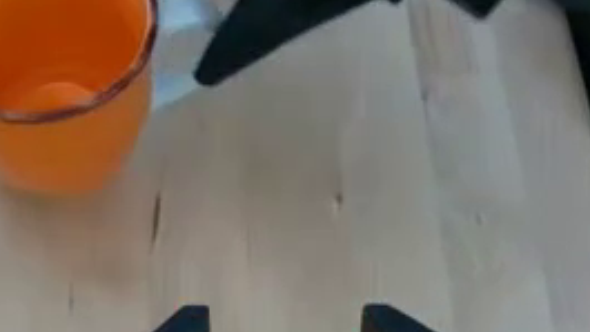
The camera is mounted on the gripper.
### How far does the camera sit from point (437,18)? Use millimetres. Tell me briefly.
It's about 417 mm away.

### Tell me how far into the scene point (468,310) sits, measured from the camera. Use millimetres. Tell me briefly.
About 347 mm.

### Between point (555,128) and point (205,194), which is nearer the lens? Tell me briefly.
Point (205,194) is nearer the lens.

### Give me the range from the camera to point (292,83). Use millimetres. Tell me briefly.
Close to 380 mm.

